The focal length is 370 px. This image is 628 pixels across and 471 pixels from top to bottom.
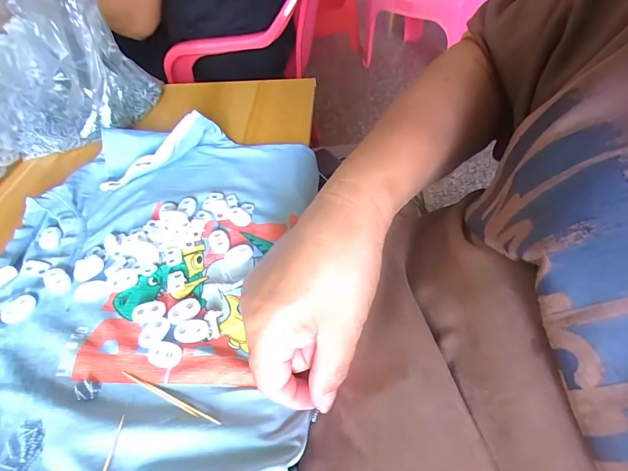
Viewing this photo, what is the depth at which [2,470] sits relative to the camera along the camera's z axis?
0.203m

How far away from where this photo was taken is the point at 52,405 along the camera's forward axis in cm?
22.0

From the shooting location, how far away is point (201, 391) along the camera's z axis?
225 mm

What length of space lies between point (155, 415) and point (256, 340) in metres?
0.086

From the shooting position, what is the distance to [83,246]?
310mm

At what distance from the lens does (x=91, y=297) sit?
276mm

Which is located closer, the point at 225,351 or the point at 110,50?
the point at 225,351

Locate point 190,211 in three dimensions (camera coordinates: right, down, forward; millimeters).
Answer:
(-110, -21, 326)

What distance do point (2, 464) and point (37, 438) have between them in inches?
0.78

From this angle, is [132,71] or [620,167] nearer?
[620,167]

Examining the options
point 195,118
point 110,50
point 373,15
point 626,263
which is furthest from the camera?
point 373,15

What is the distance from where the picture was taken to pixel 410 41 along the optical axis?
1.639m

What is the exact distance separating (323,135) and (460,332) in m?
1.283

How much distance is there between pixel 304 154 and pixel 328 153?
33.9cm

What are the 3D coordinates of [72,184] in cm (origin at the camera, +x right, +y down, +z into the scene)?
(-23.2, -4.9, 35.4)

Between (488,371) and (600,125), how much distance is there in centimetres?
10.6

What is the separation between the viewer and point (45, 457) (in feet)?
0.676

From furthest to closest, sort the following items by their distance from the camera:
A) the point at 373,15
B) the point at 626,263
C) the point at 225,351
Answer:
1. the point at 373,15
2. the point at 225,351
3. the point at 626,263

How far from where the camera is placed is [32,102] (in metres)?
0.422

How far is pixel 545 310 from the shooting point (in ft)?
0.440

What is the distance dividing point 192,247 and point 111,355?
9.7cm

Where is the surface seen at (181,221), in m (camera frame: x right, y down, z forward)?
(-0.112, -0.012, 0.312)
